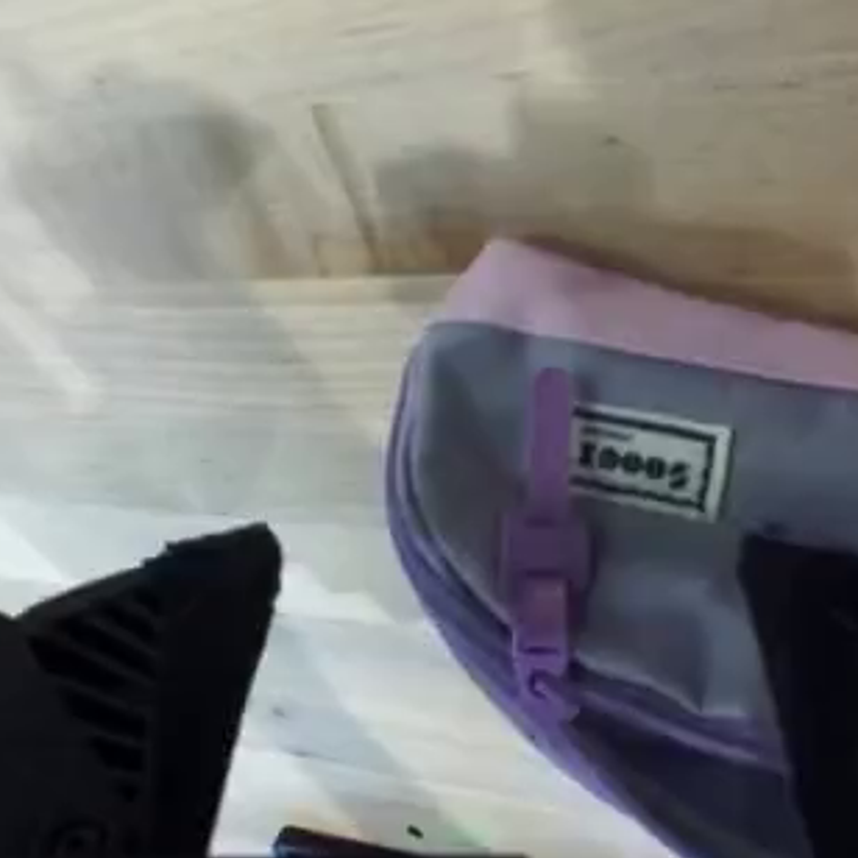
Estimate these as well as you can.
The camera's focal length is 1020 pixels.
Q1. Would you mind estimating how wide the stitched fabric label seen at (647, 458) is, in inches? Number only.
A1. 0.8

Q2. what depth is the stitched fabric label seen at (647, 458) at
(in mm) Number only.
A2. 208

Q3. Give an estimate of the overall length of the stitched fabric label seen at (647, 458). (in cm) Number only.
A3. 3.2

